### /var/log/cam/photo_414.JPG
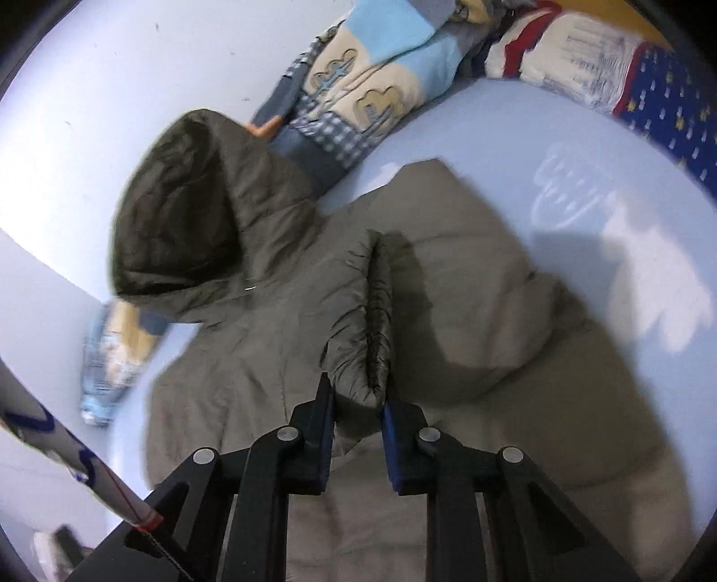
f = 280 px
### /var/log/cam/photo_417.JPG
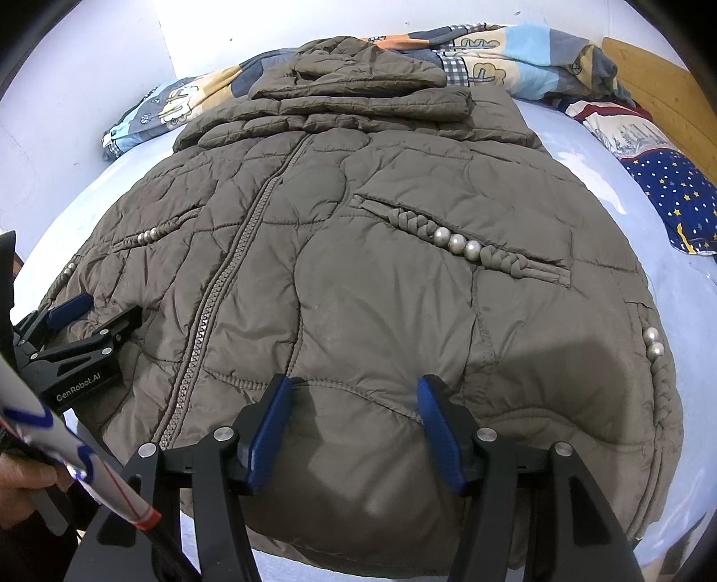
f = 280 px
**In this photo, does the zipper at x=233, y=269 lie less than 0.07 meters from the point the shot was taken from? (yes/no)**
no

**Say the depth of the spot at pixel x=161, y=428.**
0.103 meters

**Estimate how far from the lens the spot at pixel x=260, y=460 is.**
0.068 meters

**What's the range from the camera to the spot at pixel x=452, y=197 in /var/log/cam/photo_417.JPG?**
0.151 meters

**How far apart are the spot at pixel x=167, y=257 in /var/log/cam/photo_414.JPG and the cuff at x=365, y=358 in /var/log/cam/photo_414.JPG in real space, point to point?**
0.293 meters

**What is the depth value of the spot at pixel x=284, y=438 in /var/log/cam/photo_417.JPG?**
0.100 meters

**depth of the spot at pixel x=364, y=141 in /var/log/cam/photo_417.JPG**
0.216 meters

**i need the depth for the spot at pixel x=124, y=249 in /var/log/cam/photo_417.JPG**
0.191 meters

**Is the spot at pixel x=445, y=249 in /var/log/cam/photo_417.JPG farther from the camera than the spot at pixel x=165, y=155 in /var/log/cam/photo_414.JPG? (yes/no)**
no

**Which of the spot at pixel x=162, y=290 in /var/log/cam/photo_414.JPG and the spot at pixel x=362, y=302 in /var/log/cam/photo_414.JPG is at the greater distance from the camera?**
the spot at pixel x=162, y=290 in /var/log/cam/photo_414.JPG

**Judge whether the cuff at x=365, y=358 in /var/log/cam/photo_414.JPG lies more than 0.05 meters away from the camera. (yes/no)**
yes

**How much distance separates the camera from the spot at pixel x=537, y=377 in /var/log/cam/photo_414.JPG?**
0.120 meters

